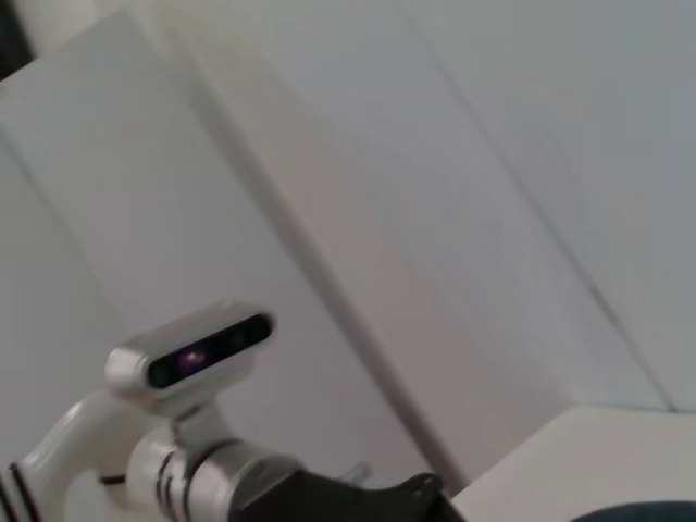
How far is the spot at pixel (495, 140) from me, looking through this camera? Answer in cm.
65.4 cm
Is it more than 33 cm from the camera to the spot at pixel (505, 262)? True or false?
true
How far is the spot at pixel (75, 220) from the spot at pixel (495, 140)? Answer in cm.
93.2 cm
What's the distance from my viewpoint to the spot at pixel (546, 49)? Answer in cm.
53.3 cm
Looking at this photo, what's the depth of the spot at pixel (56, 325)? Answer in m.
1.276 m
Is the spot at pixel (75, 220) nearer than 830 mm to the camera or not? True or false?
false
